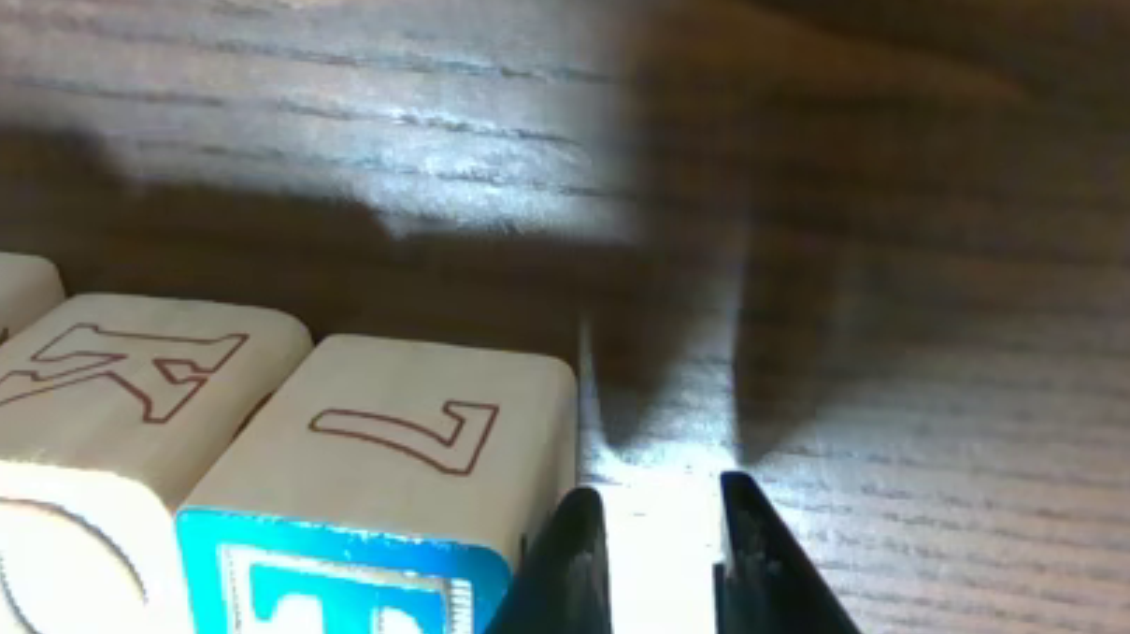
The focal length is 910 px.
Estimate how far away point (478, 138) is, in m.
0.093
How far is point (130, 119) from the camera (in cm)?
9.7
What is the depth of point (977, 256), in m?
0.091
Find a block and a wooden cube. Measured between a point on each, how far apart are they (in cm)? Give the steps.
Block: at (371, 500), depth ≈ 7.9 cm
Wooden cube: at (23, 481), depth ≈ 7.9 cm
Gap in the image plane ≈ 3.1 cm
Depth gap = 7.9 − 7.9 = 0.0 cm
Distance = √(gap in the image plane² + depth gap²) = √(3.1² + 0.0²) = 3.1 cm
